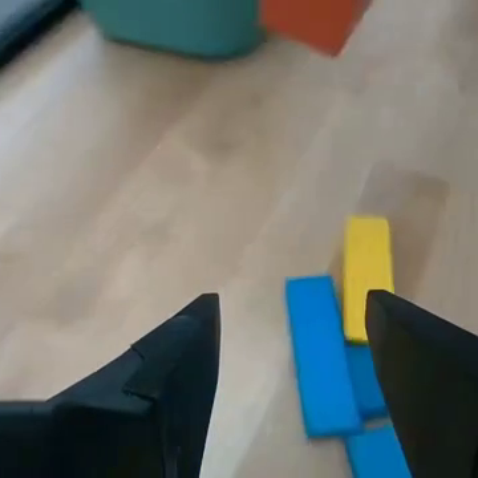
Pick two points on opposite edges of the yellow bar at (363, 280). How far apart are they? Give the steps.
True span ≈ 2.7 cm
Edges: (341, 280), (393, 280)
Span in pixels = 393 - 341 = 52 px
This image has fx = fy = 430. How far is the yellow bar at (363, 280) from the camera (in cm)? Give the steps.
Distance = focal length * true span / span in pixels = 430 * 2.7 / 52 = 22.3 cm
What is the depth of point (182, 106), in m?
0.314
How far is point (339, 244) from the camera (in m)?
0.249
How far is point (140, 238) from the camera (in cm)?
25.5
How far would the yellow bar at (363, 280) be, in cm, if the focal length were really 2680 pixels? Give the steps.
Distance = focal length * true span / span in pixels = 2680 * 2.7 / 52 = 139.2 cm
